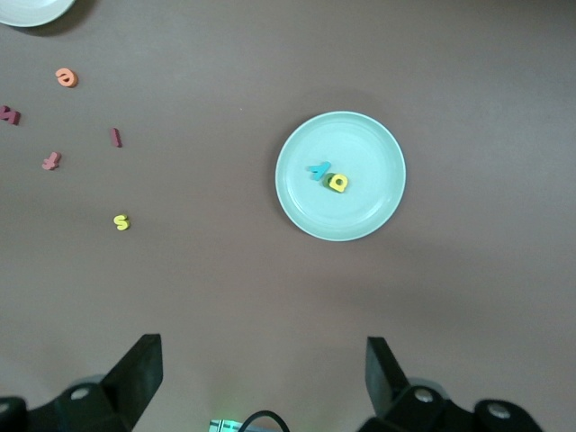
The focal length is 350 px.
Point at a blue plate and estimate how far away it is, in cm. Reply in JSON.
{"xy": [348, 139], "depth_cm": 53.7}
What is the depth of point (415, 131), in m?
0.537
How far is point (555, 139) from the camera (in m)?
0.536
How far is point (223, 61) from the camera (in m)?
0.518
